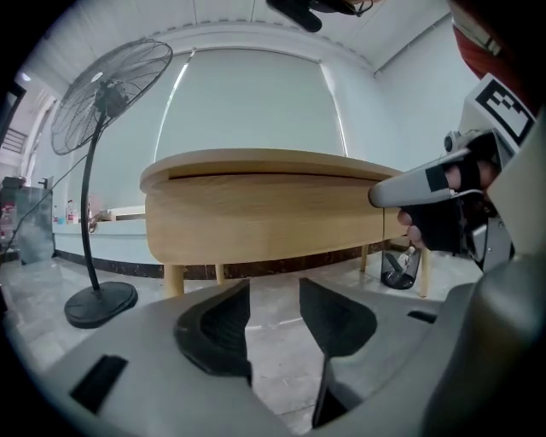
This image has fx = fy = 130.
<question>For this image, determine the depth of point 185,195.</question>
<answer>14.1 centimeters</answer>
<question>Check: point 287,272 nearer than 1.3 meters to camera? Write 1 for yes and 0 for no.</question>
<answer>1</answer>
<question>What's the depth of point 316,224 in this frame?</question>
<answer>17.6 centimeters</answer>
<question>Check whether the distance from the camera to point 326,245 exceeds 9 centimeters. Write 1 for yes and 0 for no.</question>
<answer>1</answer>
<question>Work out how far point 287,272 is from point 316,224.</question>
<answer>68.9 centimeters</answer>
